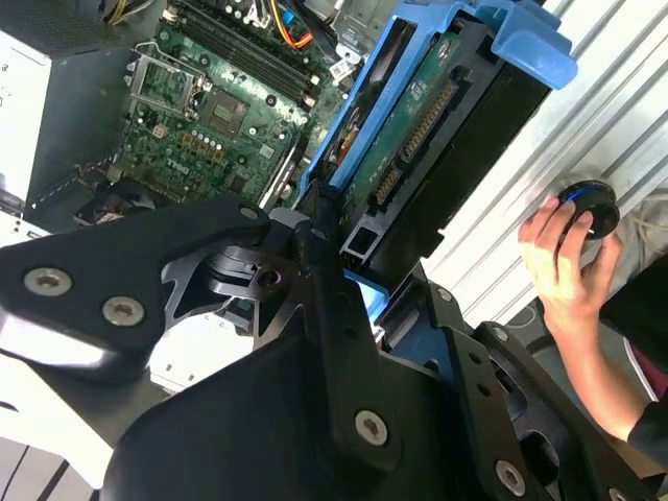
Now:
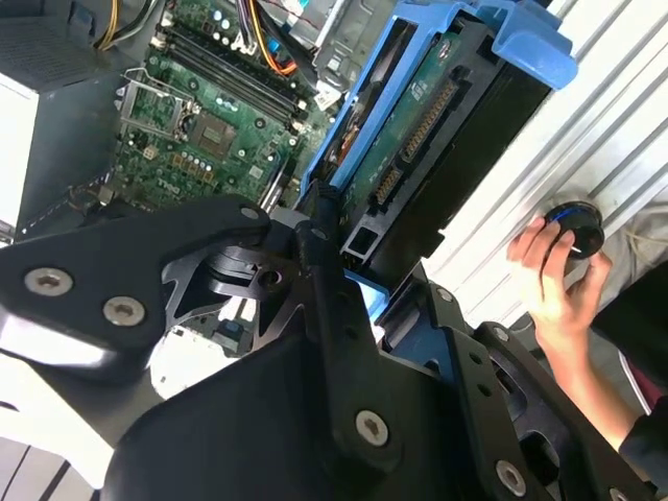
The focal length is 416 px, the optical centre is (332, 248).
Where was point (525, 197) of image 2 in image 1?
[537, 178]
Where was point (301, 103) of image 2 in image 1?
[314, 78]
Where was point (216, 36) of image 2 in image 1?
[229, 9]
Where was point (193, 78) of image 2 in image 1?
[204, 54]
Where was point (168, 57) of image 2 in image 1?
[179, 33]
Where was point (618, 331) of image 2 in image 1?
[626, 319]
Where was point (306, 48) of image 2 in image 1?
[321, 19]
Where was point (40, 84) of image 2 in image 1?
[52, 50]
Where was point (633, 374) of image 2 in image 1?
[639, 364]
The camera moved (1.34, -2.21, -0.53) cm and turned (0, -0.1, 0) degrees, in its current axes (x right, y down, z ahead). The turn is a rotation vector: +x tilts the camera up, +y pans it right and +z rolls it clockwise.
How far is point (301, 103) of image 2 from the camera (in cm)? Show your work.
Same point in image 1: (314, 78)
Lens distortion: small
Corrected for the turn = (314, 78) rotated by (0, 0.1, 0) degrees = (315, 78)
Disparity in y = 78 - 103 = -25 px
Pixels from centre = 78 - 248 = -170 px
Depth = (focal length * move down - pixels from centre * move ahead) / disparity = (416 * (-2.21) - (-170) * (-0.53)) / (-25) = (-919.36 - 90.1) / (-25) = -1009.46 / (-25) = 40.4 cm
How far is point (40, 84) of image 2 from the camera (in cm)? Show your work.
Same point in image 1: (52, 50)
Lens distortion: small
Corrected for the turn = (52, 50) rotated by (0, 0.1, 0) degrees = (53, 50)
Disparity in y = 50 - 84 = -34 px
Pixels from centre = 50 - 248 = -198 px
Depth = (focal length * move down - pixels from centre * move ahead) / disparity = (416 * (-2.21) - (-198) * (-0.53)) / (-34) = (-919.36 - 104.94) / (-34) = -1024.3 / (-34) = 30.1 cm
